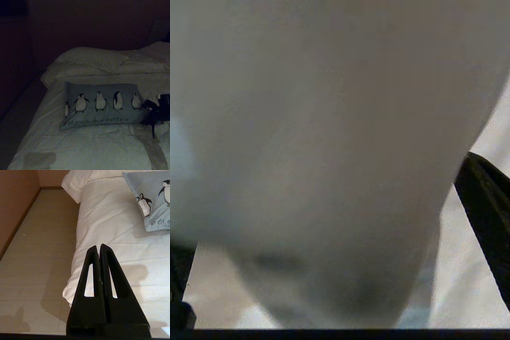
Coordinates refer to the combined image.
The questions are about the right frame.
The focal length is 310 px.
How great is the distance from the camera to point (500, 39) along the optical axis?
7.47 inches

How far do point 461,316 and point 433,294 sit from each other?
0.03 m

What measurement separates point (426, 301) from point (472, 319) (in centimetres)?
3.8

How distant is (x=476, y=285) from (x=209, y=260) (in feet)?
0.52

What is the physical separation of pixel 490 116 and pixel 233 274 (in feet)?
0.56

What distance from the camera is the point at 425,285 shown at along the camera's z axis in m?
0.18

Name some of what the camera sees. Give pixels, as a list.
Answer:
- penguin pillow (318,166)

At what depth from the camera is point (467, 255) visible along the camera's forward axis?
18.6 centimetres

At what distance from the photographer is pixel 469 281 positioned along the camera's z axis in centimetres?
18.8

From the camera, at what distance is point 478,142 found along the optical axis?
0.19 metres

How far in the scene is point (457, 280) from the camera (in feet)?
0.60

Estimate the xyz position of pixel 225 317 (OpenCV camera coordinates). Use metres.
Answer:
(-0.049, 0.063, 0.126)

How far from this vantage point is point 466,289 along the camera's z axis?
7.34 inches

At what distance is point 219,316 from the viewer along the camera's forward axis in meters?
0.12

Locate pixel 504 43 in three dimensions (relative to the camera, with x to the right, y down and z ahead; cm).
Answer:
(9.9, -7.7, 19.2)
